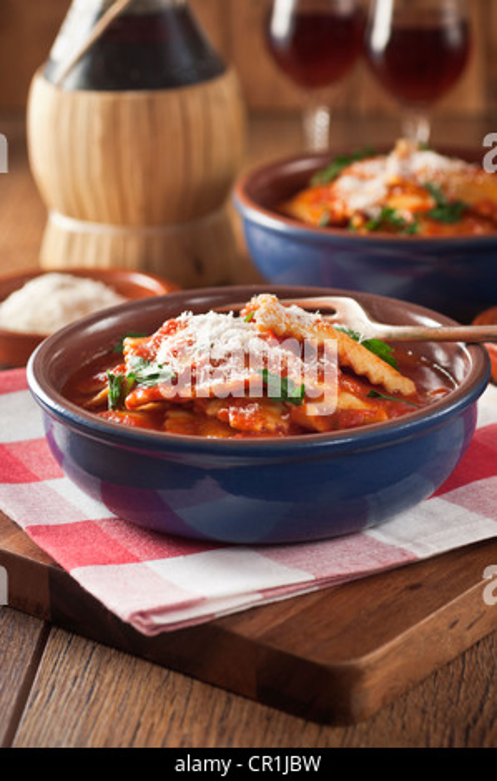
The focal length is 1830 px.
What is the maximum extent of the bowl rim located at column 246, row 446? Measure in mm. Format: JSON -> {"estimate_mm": 175}
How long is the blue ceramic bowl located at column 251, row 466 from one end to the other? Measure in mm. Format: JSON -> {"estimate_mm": 165}
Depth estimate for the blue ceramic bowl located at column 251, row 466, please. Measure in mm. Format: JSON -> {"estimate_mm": 704}
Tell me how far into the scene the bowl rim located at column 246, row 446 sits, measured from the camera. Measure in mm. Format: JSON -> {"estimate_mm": 699}
